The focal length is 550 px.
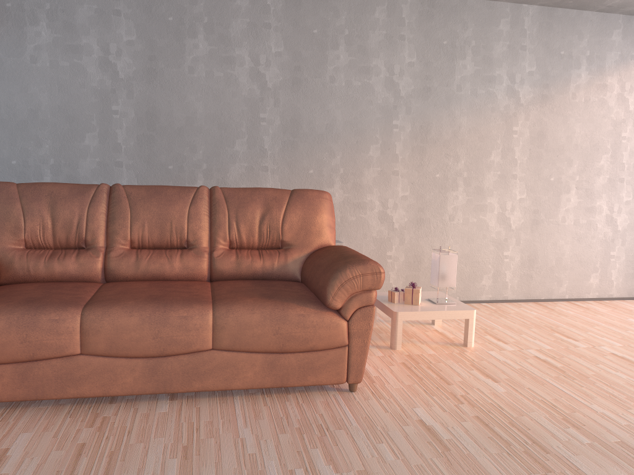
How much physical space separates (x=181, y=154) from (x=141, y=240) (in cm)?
117

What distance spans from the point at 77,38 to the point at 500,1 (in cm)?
323

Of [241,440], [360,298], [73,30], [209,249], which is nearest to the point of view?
[241,440]

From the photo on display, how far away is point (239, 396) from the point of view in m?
2.60

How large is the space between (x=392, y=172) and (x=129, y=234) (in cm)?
219

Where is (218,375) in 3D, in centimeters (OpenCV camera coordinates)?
(-45, 63, 251)

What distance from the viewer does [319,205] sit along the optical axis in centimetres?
330

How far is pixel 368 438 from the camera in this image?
2219mm

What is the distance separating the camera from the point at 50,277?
9.37ft

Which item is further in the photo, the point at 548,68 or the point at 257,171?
the point at 548,68

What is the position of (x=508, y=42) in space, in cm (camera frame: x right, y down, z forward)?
(155, -159, 446)

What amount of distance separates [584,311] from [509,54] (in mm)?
2188

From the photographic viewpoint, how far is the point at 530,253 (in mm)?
4735

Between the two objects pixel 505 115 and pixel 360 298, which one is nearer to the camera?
pixel 360 298

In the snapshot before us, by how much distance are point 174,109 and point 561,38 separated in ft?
10.5

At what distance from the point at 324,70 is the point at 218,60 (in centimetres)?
80

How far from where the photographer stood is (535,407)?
257 centimetres

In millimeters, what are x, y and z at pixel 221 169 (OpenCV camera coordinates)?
(-711, -512, 4107)

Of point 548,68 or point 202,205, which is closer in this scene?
point 202,205

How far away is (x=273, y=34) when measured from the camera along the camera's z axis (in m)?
4.07

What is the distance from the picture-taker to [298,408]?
2483 mm

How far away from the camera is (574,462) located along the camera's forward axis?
2.08 meters

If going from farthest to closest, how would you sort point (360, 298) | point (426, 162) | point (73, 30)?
point (426, 162), point (73, 30), point (360, 298)
